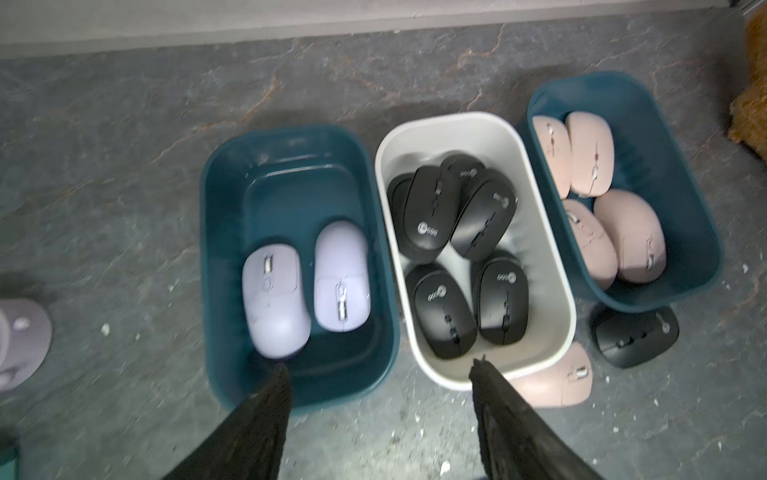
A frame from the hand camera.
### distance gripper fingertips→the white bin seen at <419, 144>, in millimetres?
about 262 millimetres

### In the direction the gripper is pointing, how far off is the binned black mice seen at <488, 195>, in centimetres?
about 19.9 centimetres

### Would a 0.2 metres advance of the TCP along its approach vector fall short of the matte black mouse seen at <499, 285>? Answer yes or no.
no

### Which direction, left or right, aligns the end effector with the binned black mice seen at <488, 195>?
right

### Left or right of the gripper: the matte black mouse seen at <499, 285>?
right

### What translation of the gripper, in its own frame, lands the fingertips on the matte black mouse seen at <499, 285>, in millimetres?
right by 124 millimetres, down by 91 millimetres and forward by 167 millimetres

